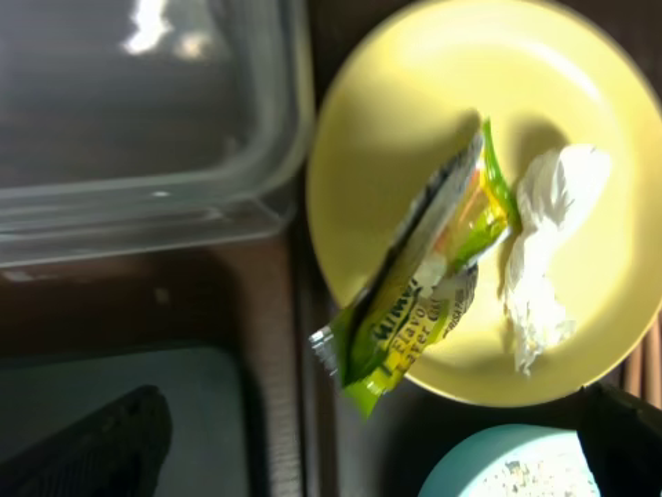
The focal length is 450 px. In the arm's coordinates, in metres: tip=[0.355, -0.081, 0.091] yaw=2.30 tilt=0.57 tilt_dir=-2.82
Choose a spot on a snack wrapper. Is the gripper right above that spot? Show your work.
Snack wrapper: pixel (408, 308)
Where the gripper would land: (332, 367)
Error right in the picture ≈ 0.031 m
Error up in the picture ≈ 0.017 m
Picture right, in the arm's axes = (cos(yaw), sin(yaw)) = (cos(2.30), sin(2.30)) = (-0.666, 0.746)
Picture up, in the arm's axes = (-sin(yaw), cos(yaw)) = (-0.746, -0.666)
Move = error right · picture right + error up · picture up = 0.031 · (-0.666, 0.746) + 0.017 · (-0.746, -0.666) = (-0.033, 0.012) m
Goal = tip + move = (0.355, -0.081) + (-0.033, 0.012) = (0.322, -0.069) m
Distance to move = √((-0.033)² + 0.012²) = 0.035 m
Lined up (within 0.02 m)? 0.035 ≥ 0.02, so no
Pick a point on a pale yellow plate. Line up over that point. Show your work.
Pale yellow plate: pixel (506, 57)
Where the gripper would land: (332, 367)
Error right in the picture ≈ 0.091 m
Error up in the picture ≈ 0.135 m
Picture right, in the arm's axes = (cos(yaw), sin(yaw)) = (cos(2.30), sin(2.30)) = (-0.666, 0.746)
Picture up, in the arm's axes = (-sin(yaw), cos(yaw)) = (-0.746, -0.666)
Move = error right · picture right + error up · picture up = 0.091 · (-0.666, 0.746) + 0.135 · (-0.746, -0.666) = (-0.161, -0.022) m
Goal = tip + move = (0.355, -0.081) + (-0.161, -0.022) = (0.194, -0.103) m
Distance to move = √((-0.161)² + (-0.022)²) = 0.162 m
Lined up before the move (within 0.02 m)? 0.162 ≥ 0.02, so no
